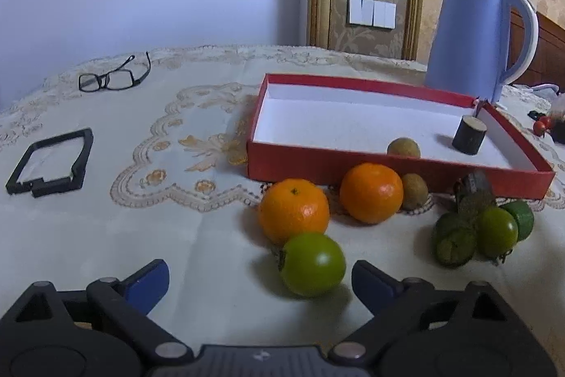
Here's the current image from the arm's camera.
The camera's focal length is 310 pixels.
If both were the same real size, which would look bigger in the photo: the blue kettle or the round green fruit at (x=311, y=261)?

the round green fruit

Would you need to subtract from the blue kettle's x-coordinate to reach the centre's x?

yes

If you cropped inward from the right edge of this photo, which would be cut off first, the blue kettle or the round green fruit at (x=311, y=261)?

the blue kettle

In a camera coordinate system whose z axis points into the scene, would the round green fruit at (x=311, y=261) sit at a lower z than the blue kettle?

yes

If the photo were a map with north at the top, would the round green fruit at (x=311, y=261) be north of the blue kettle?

no

